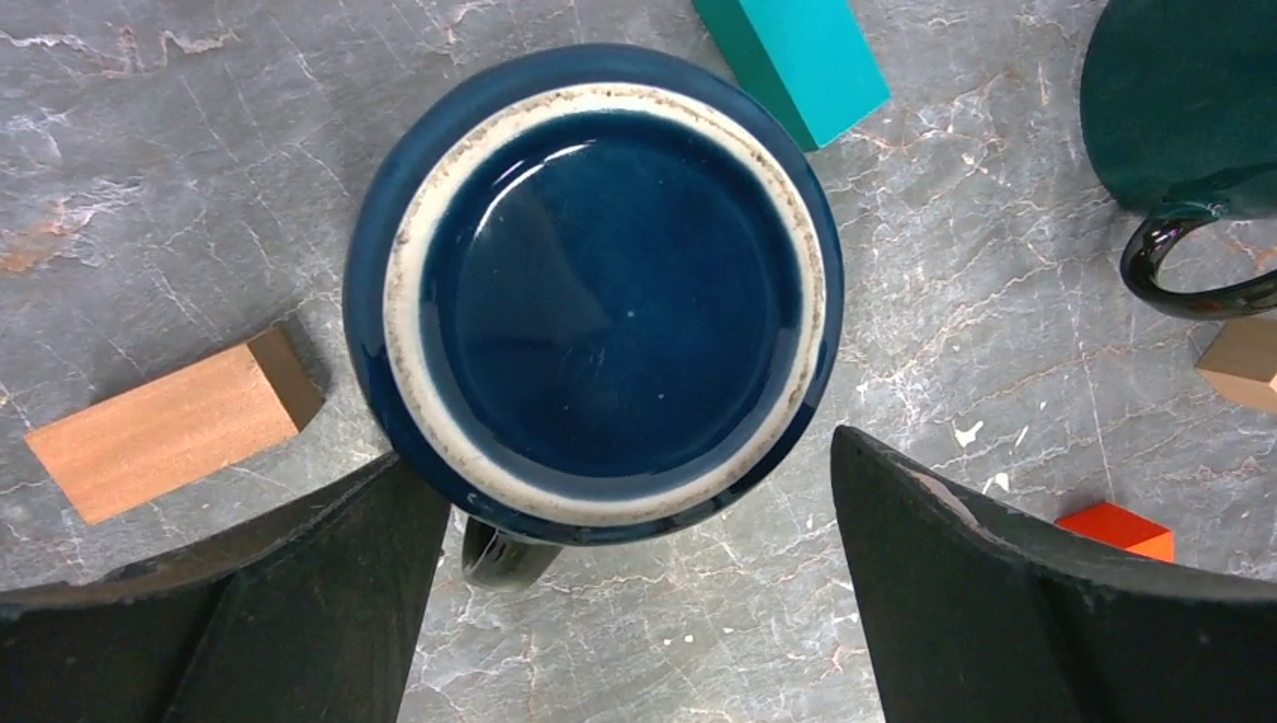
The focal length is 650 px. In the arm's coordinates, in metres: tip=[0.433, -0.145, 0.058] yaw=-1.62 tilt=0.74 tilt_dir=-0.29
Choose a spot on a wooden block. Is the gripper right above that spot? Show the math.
Wooden block: at (198, 420)
Spot straight below the gripper: (640, 444)
Offset right in the picture ~ -0.098 m
Offset up in the picture ~ 0.006 m
Picture right, in the arm's axes = (cos(yaw), sin(yaw)) = (cos(-1.62), sin(-1.62)) = (-0.049, -0.999)
Picture up, in the arm's axes = (-sin(yaw), cos(yaw)) = (0.999, -0.049)
Move = offset right * picture right + offset up * picture up = -0.098 * (-0.049, -0.999) + 0.006 * (0.999, -0.049) = (0.011, 0.098) m
Goal = tip + move = (0.433, -0.145) + (0.011, 0.098) = (0.444, -0.047) m
Distance to move = sqrt(0.011**2 + 0.098**2) = 0.099 m
Lined up (within 0.02 m)? 0.099 >= 0.02, so no
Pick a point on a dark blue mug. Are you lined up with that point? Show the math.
Dark blue mug: at (592, 302)
Spot straight below the gripper: (640, 444)
Offset right in the picture ~ -0.016 m
Offset up in the picture ~ 0.035 m
Picture right, in the arm's axes = (cos(yaw), sin(yaw)) = (cos(-1.62), sin(-1.62)) = (-0.049, -0.999)
Picture up, in the arm's axes = (-sin(yaw), cos(yaw)) = (0.999, -0.049)
Move = offset right * picture right + offset up * picture up = -0.016 * (-0.049, -0.999) + 0.035 * (0.999, -0.049) = (0.036, 0.014) m
Goal = tip + move = (0.433, -0.145) + (0.036, 0.014) = (0.469, -0.131) m
Distance to move = sqrt(0.036**2 + 0.014**2) = 0.039 m
Lined up (within 0.02 m)? 0.039 >= 0.02, so no
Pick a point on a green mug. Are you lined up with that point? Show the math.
Green mug: at (1181, 53)
Spot straight below the gripper: (640, 444)
Offset right in the picture ~ 0.154 m
Offset up in the picture ~ 0.097 m
Picture right, in the arm's axes = (cos(yaw), sin(yaw)) = (cos(-1.62), sin(-1.62)) = (-0.049, -0.999)
Picture up, in the arm's axes = (-sin(yaw), cos(yaw)) = (0.999, -0.049)
Move = offset right * picture right + offset up * picture up = 0.154 * (-0.049, -0.999) + 0.097 * (0.999, -0.049) = (0.089, -0.159) m
Goal = tip + move = (0.433, -0.145) + (0.089, -0.159) = (0.522, -0.304) m
Distance to move = sqrt(0.089**2 + (-0.159)**2) = 0.182 m
Lined up (within 0.02 m)? 0.182 >= 0.02, so no
